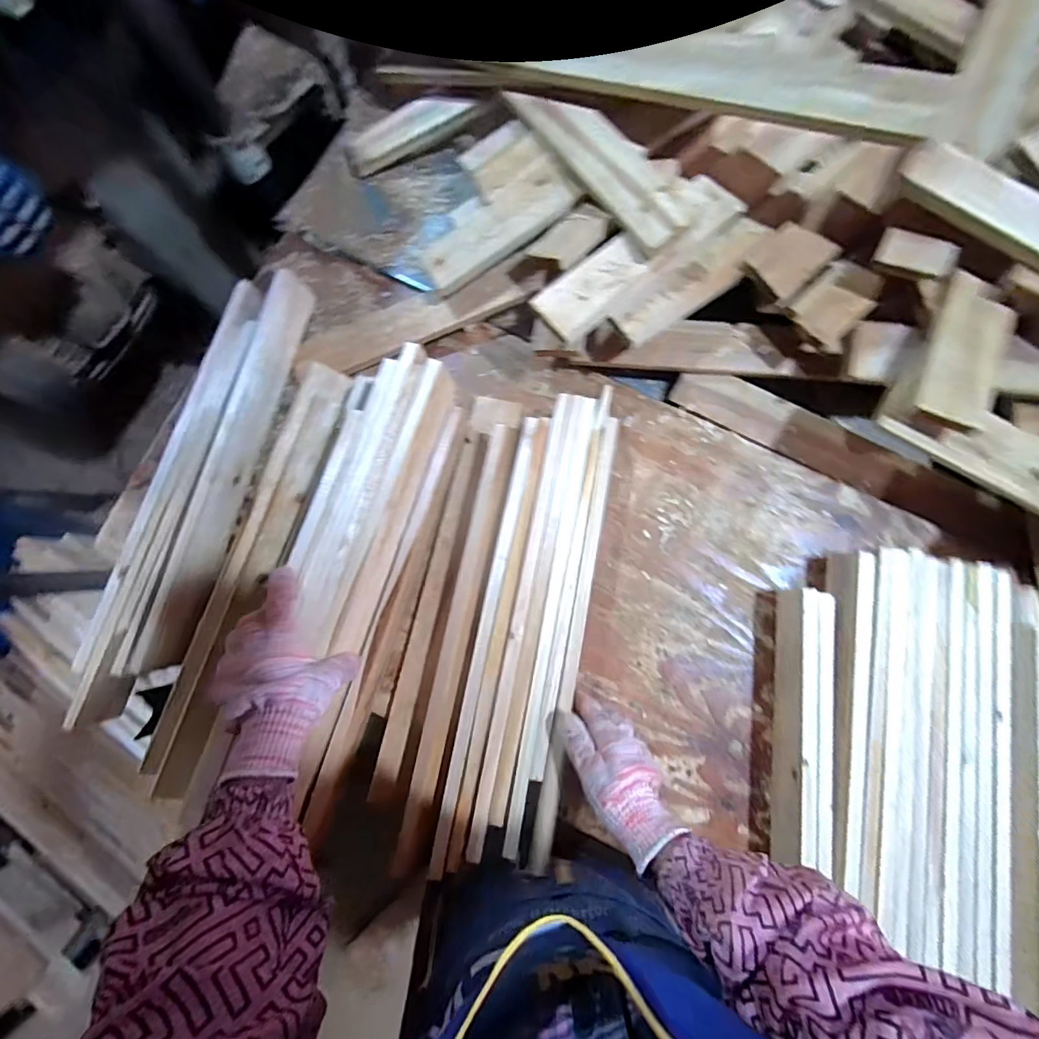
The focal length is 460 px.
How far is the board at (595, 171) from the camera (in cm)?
53.3
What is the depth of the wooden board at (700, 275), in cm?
52.9
